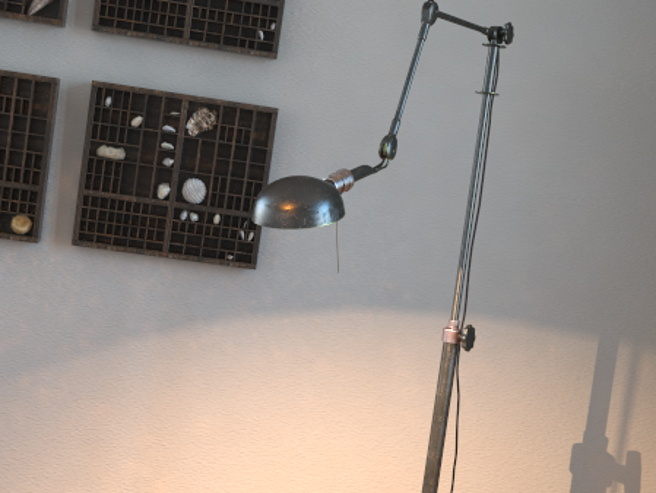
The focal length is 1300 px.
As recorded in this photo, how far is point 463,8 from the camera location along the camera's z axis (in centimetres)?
339

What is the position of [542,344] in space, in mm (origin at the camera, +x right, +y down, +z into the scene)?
(575, 262, 3459)

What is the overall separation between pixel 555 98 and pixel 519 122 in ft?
0.38

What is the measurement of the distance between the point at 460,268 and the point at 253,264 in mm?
825

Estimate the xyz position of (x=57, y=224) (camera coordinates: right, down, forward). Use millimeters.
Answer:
(-687, -55, 3306)

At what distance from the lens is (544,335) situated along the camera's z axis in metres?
3.46

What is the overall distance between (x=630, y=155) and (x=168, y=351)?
1.33m

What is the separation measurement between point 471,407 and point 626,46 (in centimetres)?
105

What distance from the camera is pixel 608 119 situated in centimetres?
345

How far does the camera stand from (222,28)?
3.27 meters

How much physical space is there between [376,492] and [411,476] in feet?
0.34

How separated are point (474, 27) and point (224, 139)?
38.6 inches

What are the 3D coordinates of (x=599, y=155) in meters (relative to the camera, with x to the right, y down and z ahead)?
(0.73, -0.24, 3.45)

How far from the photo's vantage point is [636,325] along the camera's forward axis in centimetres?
348

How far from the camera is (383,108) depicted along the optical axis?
338 centimetres

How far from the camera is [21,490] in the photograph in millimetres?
3324

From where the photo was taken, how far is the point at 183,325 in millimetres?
3352

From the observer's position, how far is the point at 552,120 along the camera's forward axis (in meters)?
3.43
